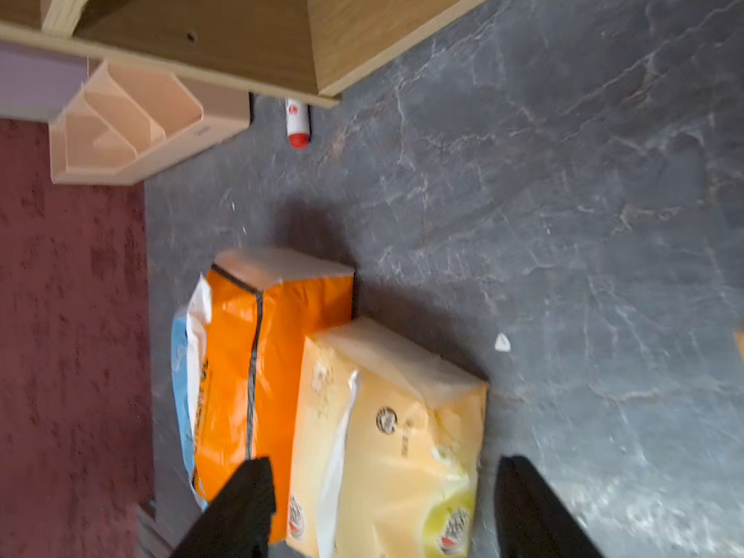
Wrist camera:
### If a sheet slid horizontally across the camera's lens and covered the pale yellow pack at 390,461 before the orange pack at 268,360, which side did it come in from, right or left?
right

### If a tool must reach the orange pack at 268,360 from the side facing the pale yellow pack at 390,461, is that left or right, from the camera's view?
right

